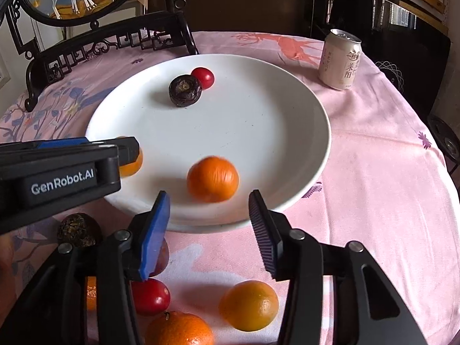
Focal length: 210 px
If pixel size alone were used to judge real size, would that method overestimate or underestimate the dark fruit at (184, 88) relative to the tangerine at (212, 179)? Answer: underestimate
Sorting objects by depth in ascending order, with depth measured from the camera, which comes first, the tangerine at (212, 179) or the red tomato at (205, 76)? Answer: the tangerine
